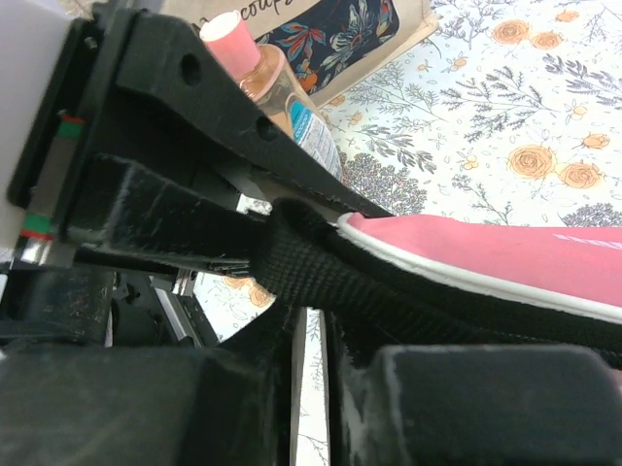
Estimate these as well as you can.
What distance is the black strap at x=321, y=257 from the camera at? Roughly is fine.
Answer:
4 in
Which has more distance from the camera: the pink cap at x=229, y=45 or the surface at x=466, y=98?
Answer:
The surface at x=466, y=98
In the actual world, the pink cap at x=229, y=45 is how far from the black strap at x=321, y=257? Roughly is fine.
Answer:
8 in
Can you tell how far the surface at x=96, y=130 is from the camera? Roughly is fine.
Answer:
3 in
